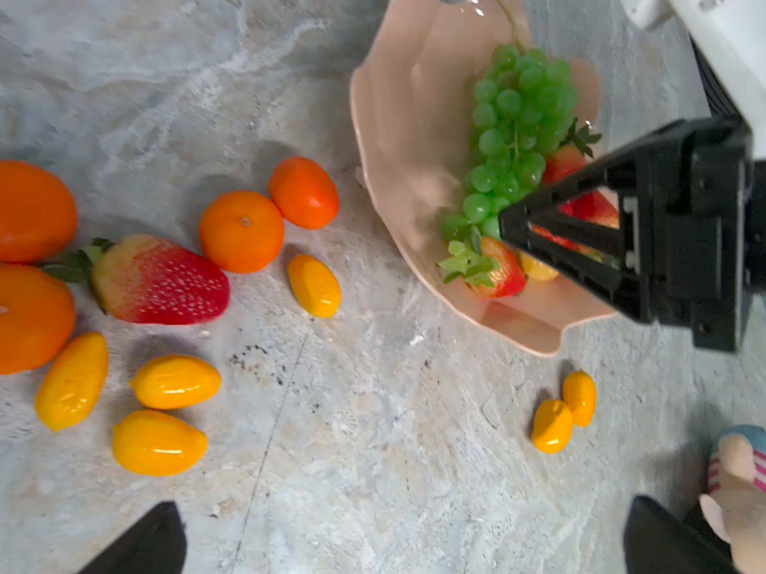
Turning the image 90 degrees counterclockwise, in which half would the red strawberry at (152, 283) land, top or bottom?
bottom

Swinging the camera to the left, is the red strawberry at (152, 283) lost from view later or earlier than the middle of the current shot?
later

